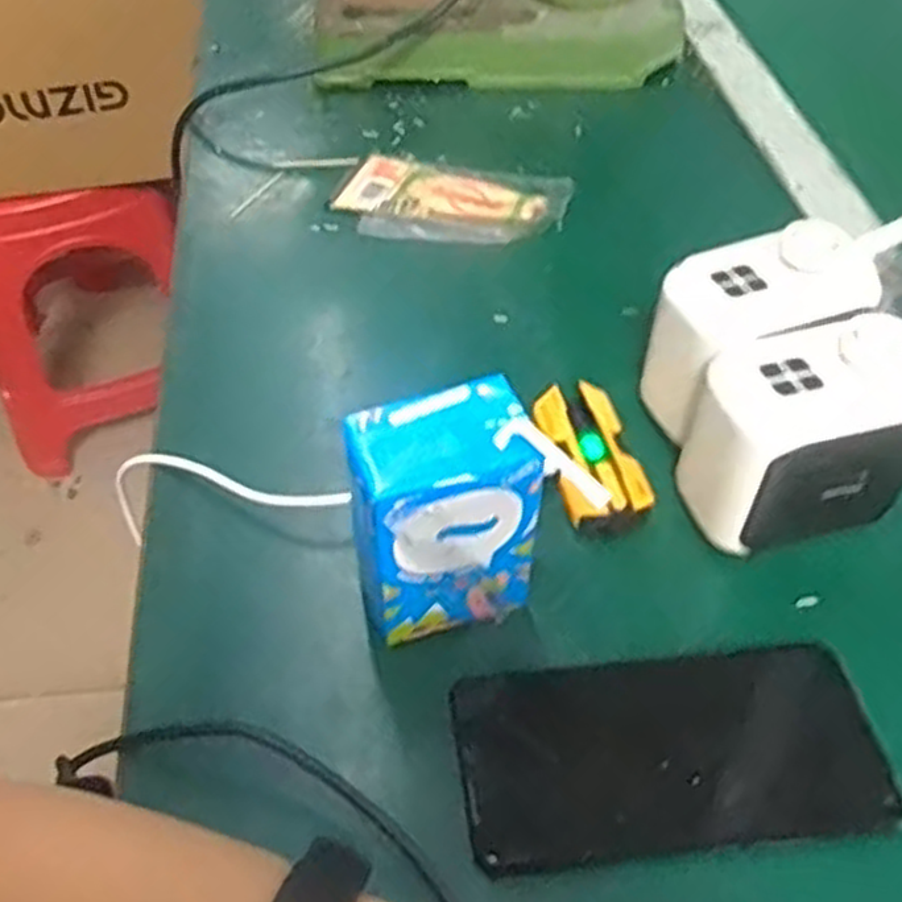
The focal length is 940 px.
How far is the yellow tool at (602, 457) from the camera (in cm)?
44.3
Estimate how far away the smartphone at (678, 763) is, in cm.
35.6
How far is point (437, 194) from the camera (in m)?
0.600
